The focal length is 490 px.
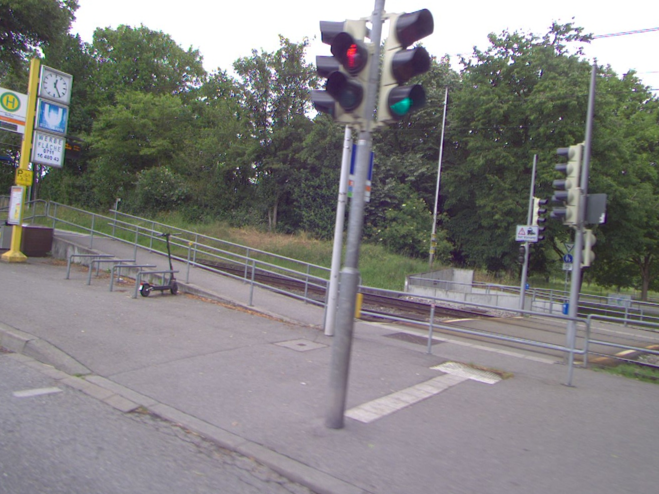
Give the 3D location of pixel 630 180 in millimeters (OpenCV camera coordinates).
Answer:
(13743, -2943, 22208)

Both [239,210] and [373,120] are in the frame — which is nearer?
[373,120]

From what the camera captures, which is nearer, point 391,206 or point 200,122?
point 391,206

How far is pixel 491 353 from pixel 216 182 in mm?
25084

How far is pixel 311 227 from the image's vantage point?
986 inches

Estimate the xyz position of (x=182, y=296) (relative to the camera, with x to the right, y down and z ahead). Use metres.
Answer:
(-3.11, 1.02, 10.58)

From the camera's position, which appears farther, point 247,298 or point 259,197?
point 259,197

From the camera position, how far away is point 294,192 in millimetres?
25448

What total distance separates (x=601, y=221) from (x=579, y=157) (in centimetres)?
118

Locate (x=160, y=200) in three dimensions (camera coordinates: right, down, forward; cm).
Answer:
(-1052, -276, 3103)

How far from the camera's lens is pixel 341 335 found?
28.1 feet

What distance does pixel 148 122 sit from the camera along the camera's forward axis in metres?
32.9

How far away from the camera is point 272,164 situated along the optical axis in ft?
83.7

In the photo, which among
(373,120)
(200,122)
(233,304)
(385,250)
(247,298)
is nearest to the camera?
(373,120)

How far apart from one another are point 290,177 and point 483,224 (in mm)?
10653

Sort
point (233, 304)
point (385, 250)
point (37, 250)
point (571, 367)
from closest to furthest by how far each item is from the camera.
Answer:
point (571, 367), point (233, 304), point (37, 250), point (385, 250)

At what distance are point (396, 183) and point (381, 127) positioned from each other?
21.2 meters

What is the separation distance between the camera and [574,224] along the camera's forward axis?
338 inches

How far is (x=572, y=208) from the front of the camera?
8296 mm

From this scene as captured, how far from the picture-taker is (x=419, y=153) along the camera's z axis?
84.5 ft

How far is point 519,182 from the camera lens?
21.9m

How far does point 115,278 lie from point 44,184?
1451 inches

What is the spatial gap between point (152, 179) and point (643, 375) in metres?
28.6
